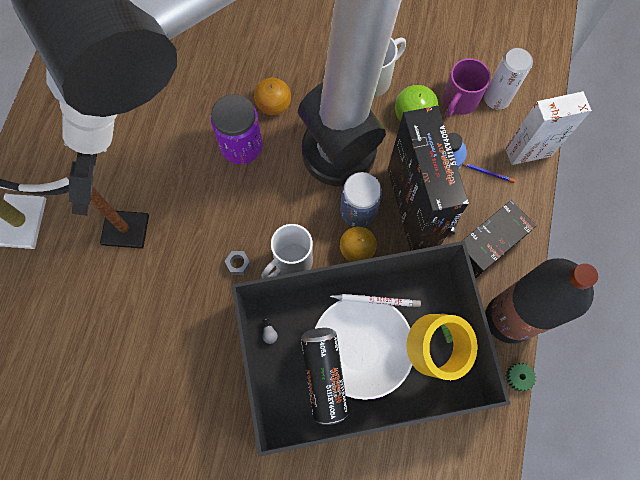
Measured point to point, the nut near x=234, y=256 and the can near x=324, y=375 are 307 millimetres apart.
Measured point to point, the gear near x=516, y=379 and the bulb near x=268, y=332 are 422 millimetres apart.
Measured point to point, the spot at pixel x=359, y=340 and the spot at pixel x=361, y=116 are 368 millimetres apart.
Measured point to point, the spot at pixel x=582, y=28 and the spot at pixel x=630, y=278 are 1264 millimetres apart.
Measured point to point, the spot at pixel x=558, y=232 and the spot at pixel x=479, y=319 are 1011 millimetres apart.
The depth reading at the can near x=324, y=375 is 866 millimetres.
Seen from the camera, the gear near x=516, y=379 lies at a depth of 1002 millimetres.
